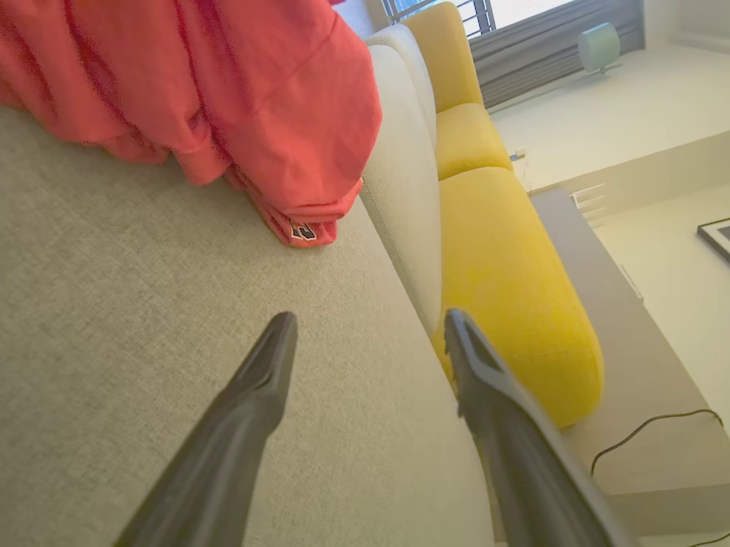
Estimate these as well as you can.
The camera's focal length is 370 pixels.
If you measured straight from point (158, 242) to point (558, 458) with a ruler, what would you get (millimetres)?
171 mm
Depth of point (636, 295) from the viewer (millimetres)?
1193 mm
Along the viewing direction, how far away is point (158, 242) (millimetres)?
168 mm
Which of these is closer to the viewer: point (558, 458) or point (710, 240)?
Point (558, 458)
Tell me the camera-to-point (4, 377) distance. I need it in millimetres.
111 mm
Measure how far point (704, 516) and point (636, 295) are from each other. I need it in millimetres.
649 mm
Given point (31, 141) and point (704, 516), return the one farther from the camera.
Point (704, 516)
